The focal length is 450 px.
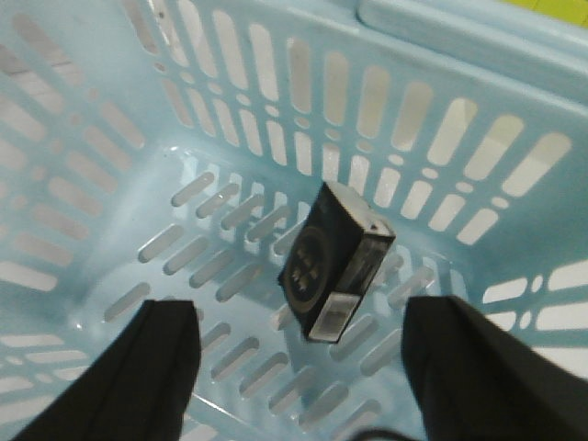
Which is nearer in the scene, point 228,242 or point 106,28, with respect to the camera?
point 106,28

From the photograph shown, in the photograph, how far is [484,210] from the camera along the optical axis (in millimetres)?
252

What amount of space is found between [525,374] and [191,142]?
1.013ft

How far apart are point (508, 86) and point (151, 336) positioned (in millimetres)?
152

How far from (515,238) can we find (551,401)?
0.639 feet

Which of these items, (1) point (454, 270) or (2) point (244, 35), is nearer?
(2) point (244, 35)

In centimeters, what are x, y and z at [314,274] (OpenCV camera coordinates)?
(1.1, 3.1, 21.6)

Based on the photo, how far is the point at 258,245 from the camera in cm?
32.7

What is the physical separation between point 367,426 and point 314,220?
149 mm

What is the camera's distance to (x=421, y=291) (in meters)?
0.30

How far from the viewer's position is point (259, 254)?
32.5cm

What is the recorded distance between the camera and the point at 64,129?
26.6cm

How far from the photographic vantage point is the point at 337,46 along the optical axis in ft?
0.63

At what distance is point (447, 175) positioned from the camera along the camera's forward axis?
0.781 feet

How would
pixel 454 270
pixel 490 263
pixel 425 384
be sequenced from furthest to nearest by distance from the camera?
pixel 454 270 > pixel 490 263 > pixel 425 384

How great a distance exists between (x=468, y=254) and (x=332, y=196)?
13.5cm

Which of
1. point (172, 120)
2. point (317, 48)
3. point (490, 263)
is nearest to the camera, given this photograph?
point (317, 48)

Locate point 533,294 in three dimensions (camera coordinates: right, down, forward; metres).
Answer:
(0.118, 0.041, 0.223)

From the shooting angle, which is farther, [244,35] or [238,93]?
[238,93]

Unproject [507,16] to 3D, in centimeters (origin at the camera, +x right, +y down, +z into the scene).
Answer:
(7.5, -6.7, 15.9)

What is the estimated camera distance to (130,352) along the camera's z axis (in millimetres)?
90

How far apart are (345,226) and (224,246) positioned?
0.500ft

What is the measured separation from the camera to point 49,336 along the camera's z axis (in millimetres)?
286
